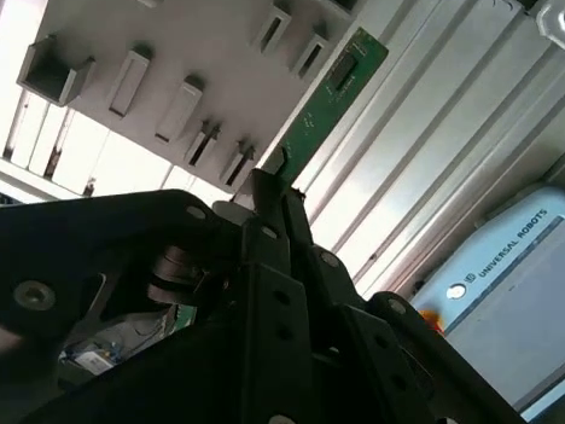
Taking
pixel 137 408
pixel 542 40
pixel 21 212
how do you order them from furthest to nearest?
pixel 542 40 > pixel 21 212 > pixel 137 408

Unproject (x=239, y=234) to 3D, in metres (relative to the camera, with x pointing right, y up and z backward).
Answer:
(-0.011, -0.006, -0.124)

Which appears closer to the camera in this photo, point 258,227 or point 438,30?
point 258,227

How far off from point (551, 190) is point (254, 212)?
1.205 ft

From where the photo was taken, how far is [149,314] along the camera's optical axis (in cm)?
10.8

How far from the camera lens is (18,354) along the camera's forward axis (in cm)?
6.6

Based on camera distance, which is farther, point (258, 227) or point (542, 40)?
point (542, 40)

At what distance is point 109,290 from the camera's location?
0.321 feet

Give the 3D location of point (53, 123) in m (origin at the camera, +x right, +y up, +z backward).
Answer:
(-0.203, 0.078, -0.410)

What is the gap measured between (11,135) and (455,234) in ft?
1.41

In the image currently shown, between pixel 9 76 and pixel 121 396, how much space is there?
1.343ft

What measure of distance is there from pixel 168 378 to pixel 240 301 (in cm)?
2.4

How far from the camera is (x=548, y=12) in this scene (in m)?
0.26

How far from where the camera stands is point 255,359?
76 millimetres

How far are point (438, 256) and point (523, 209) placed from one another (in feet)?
0.31

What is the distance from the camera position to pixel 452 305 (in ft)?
1.55

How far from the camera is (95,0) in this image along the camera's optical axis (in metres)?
0.36

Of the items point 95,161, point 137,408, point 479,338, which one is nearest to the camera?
point 137,408

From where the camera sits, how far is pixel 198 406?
7.0 centimetres

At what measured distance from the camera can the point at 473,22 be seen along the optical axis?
0.38 meters

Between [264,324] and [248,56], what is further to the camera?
[248,56]

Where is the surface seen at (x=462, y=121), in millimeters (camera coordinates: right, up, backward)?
(153, 77, -423)

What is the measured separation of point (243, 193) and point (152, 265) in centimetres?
5.5
